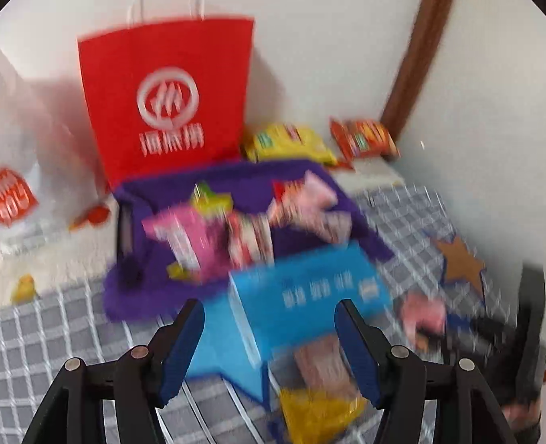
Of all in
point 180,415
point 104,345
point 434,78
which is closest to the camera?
point 180,415

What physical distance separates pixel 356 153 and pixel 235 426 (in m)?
0.555

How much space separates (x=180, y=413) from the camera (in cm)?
17.3

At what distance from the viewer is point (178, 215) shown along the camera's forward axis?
0.249m

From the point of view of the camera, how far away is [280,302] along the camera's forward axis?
217 mm

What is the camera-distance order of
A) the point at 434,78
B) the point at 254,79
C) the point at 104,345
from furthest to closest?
1. the point at 434,78
2. the point at 254,79
3. the point at 104,345

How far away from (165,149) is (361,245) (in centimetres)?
31.5

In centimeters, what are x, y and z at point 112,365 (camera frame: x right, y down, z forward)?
(-5.8, 5.0, 6.3)

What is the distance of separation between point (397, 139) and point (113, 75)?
71.1 centimetres

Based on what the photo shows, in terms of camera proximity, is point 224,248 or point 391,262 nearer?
point 224,248

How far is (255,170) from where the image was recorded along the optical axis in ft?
1.357

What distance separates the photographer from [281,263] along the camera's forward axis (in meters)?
0.247

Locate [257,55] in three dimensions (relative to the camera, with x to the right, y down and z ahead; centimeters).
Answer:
(-2.7, -31.1, 38.4)

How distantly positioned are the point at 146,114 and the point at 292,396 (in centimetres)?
37.7

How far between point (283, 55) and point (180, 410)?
0.567 metres

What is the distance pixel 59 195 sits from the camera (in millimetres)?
253

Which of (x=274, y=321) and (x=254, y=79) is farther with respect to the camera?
(x=254, y=79)

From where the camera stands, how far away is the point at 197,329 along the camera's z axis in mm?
100

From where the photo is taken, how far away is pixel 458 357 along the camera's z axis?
0.539 ft

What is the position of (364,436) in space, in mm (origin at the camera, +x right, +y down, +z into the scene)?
(97, 218, 169)

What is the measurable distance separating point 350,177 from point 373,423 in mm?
433

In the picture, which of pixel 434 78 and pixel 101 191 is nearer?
pixel 101 191

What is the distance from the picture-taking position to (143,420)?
0.133 feet
